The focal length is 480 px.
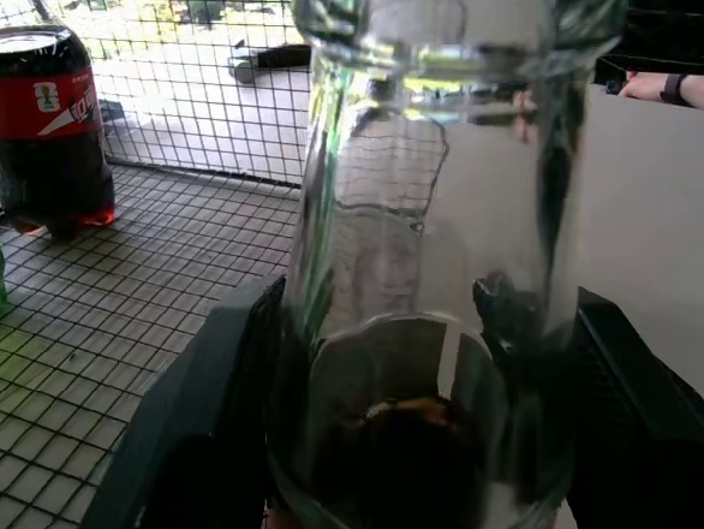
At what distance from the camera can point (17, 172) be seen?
0.858 feet

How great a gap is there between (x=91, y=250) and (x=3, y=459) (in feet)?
0.455

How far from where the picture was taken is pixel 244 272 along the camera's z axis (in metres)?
0.272

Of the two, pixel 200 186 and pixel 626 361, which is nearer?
pixel 626 361

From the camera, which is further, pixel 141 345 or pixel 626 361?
pixel 141 345

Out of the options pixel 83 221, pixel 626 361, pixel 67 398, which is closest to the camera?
pixel 626 361

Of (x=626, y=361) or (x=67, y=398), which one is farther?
(x=67, y=398)

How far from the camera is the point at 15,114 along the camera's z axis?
242 mm

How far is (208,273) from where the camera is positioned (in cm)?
27.1

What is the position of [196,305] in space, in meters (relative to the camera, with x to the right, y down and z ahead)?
(-0.081, 0.022, 0.250)

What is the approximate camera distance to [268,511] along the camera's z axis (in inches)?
2.82

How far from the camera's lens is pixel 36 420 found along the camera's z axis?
19.5 cm

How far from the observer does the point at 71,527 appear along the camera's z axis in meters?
0.161

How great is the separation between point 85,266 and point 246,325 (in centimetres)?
24.7

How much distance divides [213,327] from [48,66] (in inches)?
9.49

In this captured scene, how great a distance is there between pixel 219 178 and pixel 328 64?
307 millimetres

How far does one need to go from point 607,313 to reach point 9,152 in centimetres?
29.4

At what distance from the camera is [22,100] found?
0.784 ft

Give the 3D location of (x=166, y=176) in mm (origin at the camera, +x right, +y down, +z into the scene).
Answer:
(-141, -68, 363)

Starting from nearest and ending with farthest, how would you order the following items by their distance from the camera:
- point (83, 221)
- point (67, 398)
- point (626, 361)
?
point (626, 361) → point (67, 398) → point (83, 221)

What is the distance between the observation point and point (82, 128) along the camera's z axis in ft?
0.868

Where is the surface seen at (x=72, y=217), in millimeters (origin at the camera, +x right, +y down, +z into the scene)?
(-168, -29, 288)
